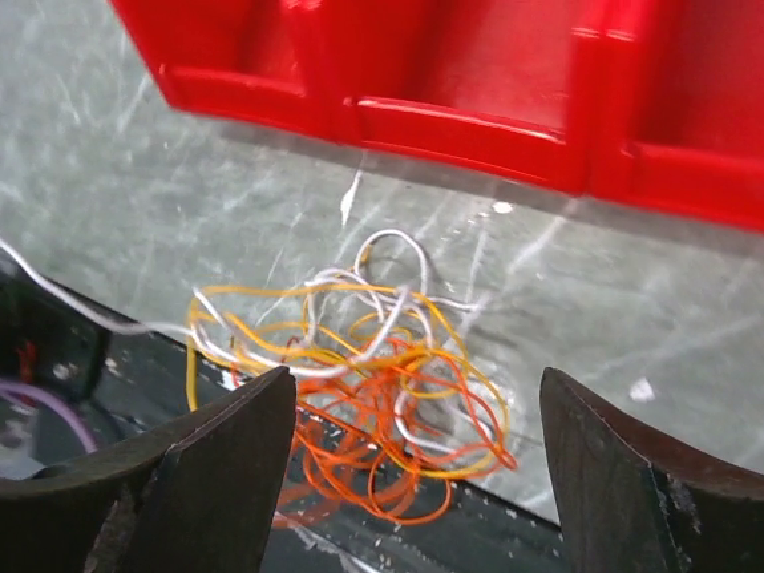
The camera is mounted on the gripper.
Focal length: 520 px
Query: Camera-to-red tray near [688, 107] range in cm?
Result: Roughly 22.2 cm.
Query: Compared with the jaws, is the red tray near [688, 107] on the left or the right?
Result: For the red tray near [688, 107], it's right.
